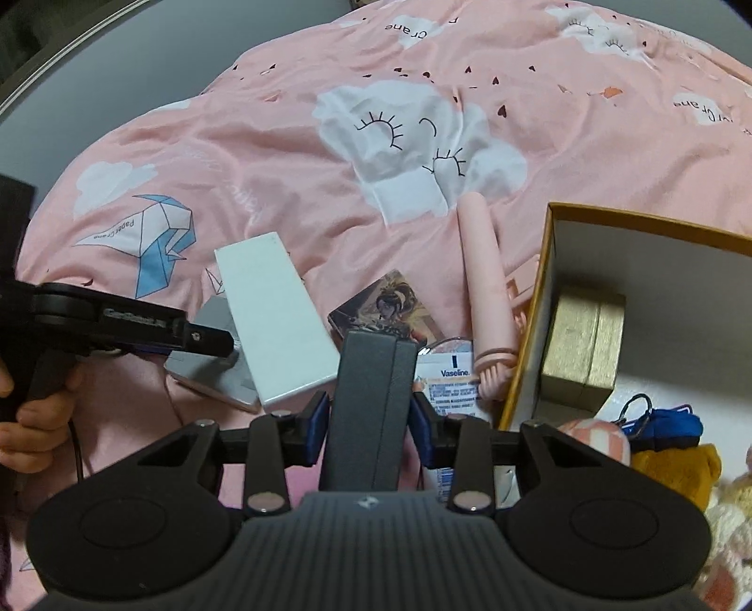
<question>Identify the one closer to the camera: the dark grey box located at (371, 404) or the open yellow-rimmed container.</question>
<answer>the dark grey box</answer>
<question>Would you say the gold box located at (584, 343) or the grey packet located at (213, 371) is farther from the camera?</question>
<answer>the grey packet</answer>
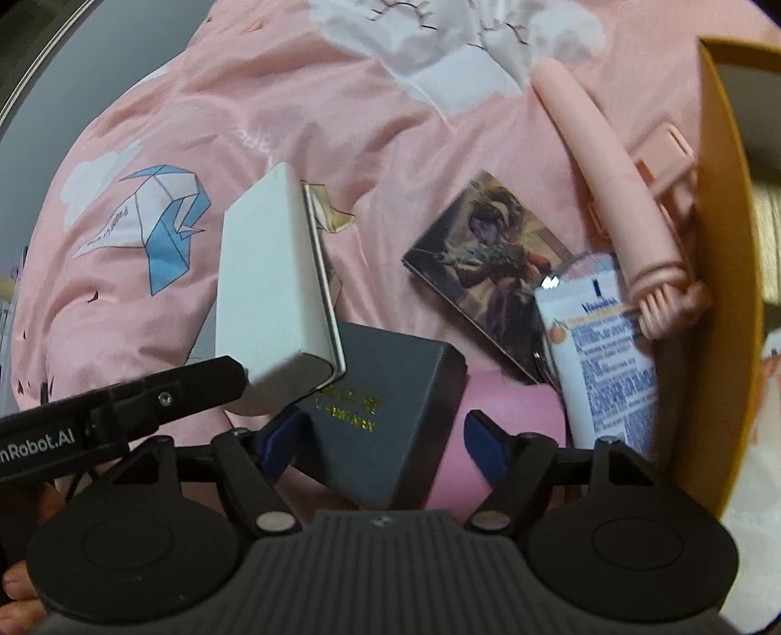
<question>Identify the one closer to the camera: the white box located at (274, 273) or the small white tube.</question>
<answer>the small white tube</answer>
